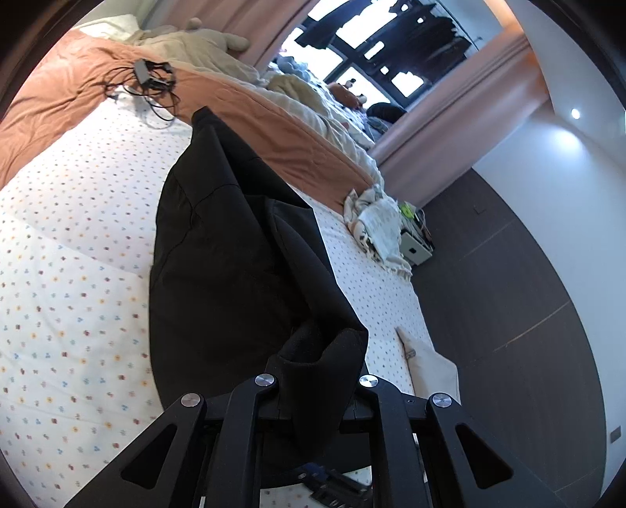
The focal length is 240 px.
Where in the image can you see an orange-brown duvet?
(78, 86)

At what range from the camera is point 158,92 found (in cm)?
42.1

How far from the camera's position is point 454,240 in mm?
1638

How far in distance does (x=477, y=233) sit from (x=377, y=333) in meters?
1.472

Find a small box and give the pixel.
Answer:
(141, 72)

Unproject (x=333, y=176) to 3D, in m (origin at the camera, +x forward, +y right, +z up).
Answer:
(0.853, 0.076, 0.355)

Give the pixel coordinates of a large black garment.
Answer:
(219, 250)

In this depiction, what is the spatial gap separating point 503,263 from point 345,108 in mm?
1741

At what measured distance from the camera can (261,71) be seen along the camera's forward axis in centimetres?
99.0

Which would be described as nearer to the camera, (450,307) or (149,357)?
(149,357)

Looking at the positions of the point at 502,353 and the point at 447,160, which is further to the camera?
the point at 447,160

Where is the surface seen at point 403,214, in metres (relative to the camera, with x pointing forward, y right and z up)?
(1.641, 0.656, 0.414)

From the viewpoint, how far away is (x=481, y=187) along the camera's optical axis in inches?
60.36

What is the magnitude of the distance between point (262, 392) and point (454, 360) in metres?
1.675

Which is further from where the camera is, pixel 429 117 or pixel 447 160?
pixel 447 160

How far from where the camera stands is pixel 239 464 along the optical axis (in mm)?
43

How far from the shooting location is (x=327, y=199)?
842 millimetres

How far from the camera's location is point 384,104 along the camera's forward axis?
5.395 feet

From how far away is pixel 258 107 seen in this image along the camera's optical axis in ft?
2.032

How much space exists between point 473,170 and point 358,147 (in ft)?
4.645

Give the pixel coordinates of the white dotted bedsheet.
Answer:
(71, 274)

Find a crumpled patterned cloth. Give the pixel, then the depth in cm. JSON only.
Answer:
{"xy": [376, 223], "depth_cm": 88.9}
